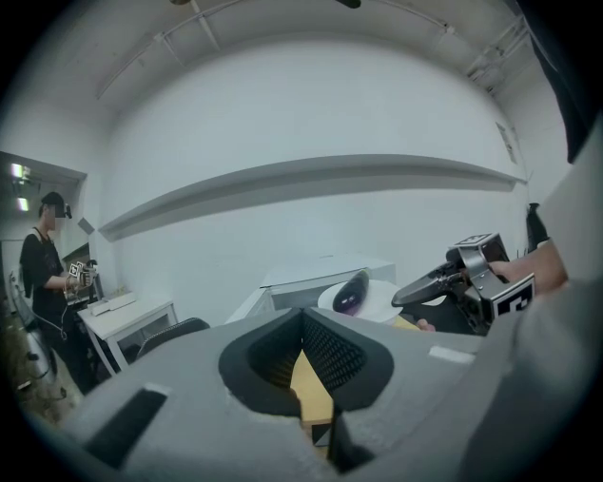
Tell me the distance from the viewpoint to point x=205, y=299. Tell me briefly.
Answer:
Estimated at 83.1 cm.
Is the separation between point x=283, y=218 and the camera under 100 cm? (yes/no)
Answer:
Yes
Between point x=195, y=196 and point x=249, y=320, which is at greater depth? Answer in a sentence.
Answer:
I'd go with point x=195, y=196.
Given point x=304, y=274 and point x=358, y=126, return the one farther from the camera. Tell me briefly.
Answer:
Looks like point x=358, y=126.
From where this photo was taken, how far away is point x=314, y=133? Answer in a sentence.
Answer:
I'd estimate 63.8 cm.
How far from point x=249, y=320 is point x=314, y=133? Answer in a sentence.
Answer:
It's about 83.0 cm.
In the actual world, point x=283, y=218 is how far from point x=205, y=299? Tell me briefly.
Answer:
Approximately 76.3 cm.
